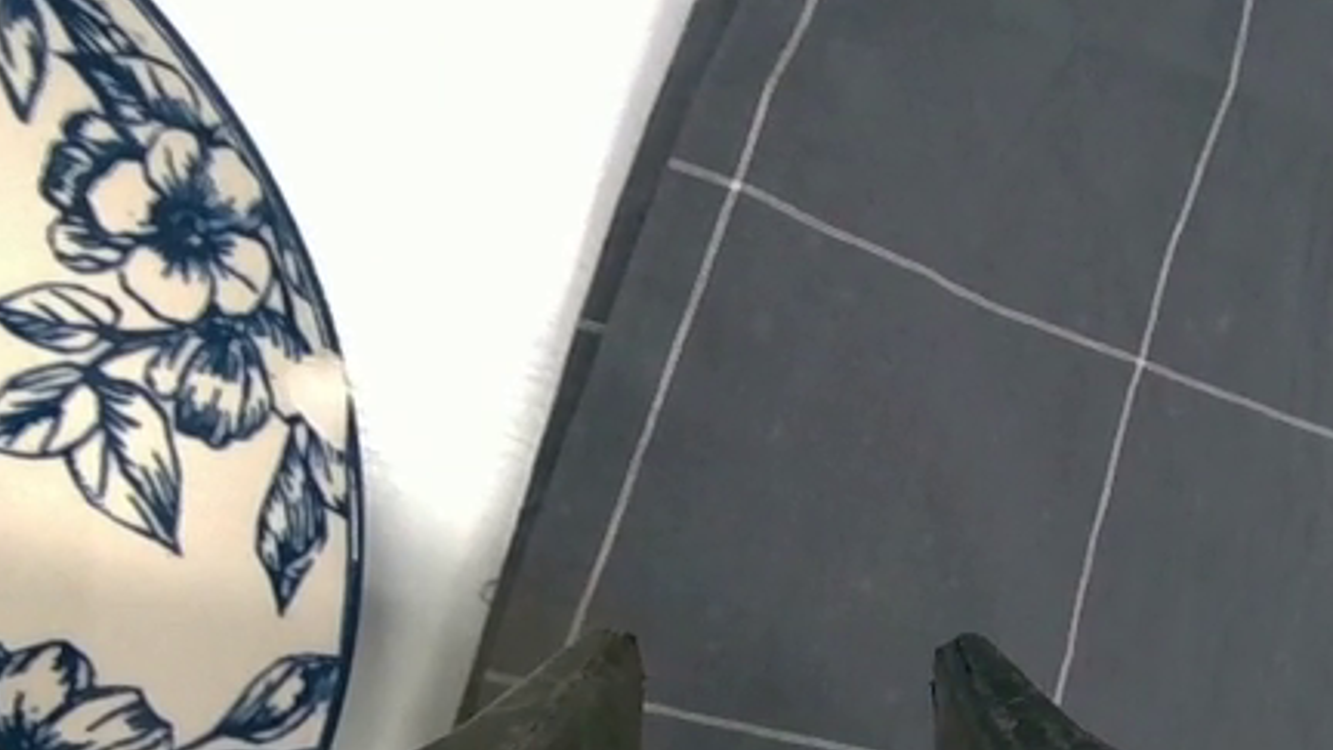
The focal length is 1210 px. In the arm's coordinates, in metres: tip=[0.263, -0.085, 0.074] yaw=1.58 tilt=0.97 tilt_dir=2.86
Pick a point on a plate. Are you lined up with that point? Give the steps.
Plate: pixel (103, 486)
Going straight down, the gripper lands at: (661, 629)
Gap right in the picture: about -0.083 m
Gap up in the picture: about 0.024 m
Picture right, in the arm's axes = (cos(yaw), sin(yaw)) = (cos(1.58), sin(1.58)) = (-0.009, 1.000)
Picture up, in the arm's axes = (-sin(yaw), cos(yaw)) = (-1.000, -0.009)
Move = gap right * picture right + gap up * picture up = -0.083 * (-0.009, 1.000) + 0.024 * (-1.000, -0.009) = (-0.023, -0.083) m
Target = tip + move = (0.263, -0.085) + (-0.023, -0.083) = (0.240, -0.168) m
Distance to move = sqrt((-0.023)^2 + (-0.083)^2) = 0.086 m
Lined up (within 0.02 m)? 0.086 >= 0.02, so no
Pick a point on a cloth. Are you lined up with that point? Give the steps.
Cloth: pixel (1208, 239)
Going straight down, the gripper lands at: (661, 629)
Gap right in the picture: about 0.118 m
Gap up in the picture: about 0.079 m
Picture right, in the arm's axes = (cos(yaw), sin(yaw)) = (cos(1.58), sin(1.58)) = (-0.009, 1.000)
Picture up, in the arm's axes = (-sin(yaw), cos(yaw)) = (-1.000, -0.009)
Move = gap right * picture right + gap up * picture up = 0.118 * (-0.009, 1.000) + 0.079 * (-1.000, -0.009) = (-0.080, 0.117) m
Target = tip + move = (0.263, -0.085) + (-0.080, 0.117) = (0.183, 0.032) m
Distance to move = sqrt((-0.080)^2 + 0.117^2) = 0.142 m
Lined up (within 0.02 m)? 0.142 >= 0.02, so no
